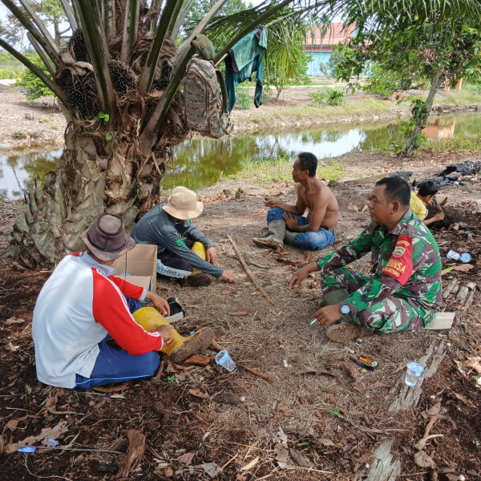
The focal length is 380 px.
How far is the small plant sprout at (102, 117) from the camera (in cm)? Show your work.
Edges: (97, 114), (108, 121)
Real span ≈ 12.6 cm
Span in pixels = sqrt((108 - 97)^2 + (121 - 114)^2) = 13 px
Depth = focal length * real span / span in pixels = 380 * 12.6 / 13 = 368.3 cm
